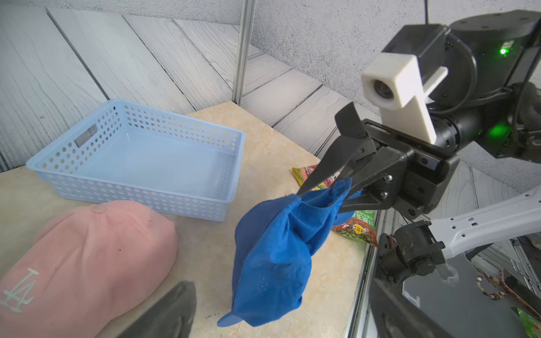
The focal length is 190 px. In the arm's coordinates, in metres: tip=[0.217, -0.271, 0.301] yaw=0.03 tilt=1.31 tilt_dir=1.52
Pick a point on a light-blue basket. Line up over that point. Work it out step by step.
Light-blue basket: at (132, 188)
Where the gripper would land: below the picture
Gap right in the picture ≈ -0.205 m
Gap up in the picture ≈ 0.199 m
Picture right, in the arm's axes = (cos(yaw), sin(yaw)) = (cos(0.03), sin(0.03)) = (1.000, 0.030)
Picture up, in the arm's axes = (-sin(yaw), cos(yaw)) = (-0.030, 1.000)
Move = gap right * picture right + gap up * picture up = -0.205 * (1.000, 0.030) + 0.199 * (-0.030, 1.000) = (-0.211, 0.193) m
New position = tip + move = (0.217, -0.271) + (-0.211, 0.193) = (0.006, -0.078) m
Length of the move = sqrt((-0.211)^2 + 0.193^2) = 0.286 m
Lined up before the move (within 0.02 m)? 0.286 >= 0.02, so no
